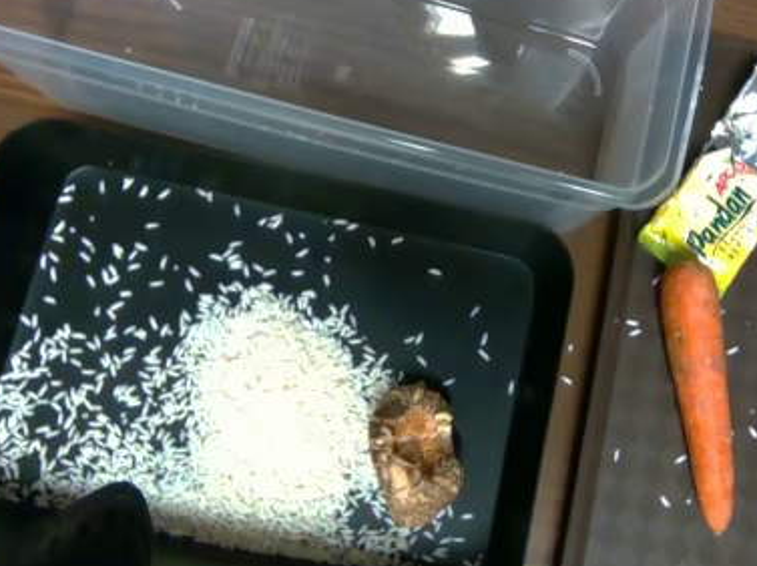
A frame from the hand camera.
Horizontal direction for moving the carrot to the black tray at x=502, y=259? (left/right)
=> Left
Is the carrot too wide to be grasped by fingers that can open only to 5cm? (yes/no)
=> No
